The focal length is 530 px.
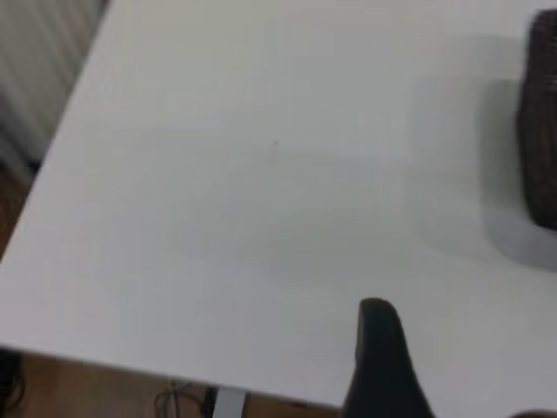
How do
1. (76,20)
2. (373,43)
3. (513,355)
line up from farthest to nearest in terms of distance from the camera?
(76,20) > (373,43) > (513,355)

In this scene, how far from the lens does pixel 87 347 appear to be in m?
0.43

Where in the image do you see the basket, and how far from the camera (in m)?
(541, 131), 0.434 m

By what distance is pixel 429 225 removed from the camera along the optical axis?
47.7 cm

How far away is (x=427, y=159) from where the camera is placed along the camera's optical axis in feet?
1.67

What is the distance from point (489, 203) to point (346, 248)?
0.14 m

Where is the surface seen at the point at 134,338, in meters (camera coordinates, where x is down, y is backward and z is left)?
(0.099, -0.432, 0.121)

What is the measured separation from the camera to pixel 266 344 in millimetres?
429

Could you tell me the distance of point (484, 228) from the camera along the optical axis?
475mm

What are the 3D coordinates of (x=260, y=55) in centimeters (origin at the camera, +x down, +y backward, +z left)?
(-17.1, -57.1, 2.5)

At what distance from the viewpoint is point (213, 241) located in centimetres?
47.1

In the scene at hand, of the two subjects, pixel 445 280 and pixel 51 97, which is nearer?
pixel 445 280

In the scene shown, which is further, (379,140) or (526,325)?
(379,140)

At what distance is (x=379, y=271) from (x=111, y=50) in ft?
1.21

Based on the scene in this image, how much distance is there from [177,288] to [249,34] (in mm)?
296

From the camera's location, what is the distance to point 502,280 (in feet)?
1.48

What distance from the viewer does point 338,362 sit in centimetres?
42.2

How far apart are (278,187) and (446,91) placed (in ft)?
0.67
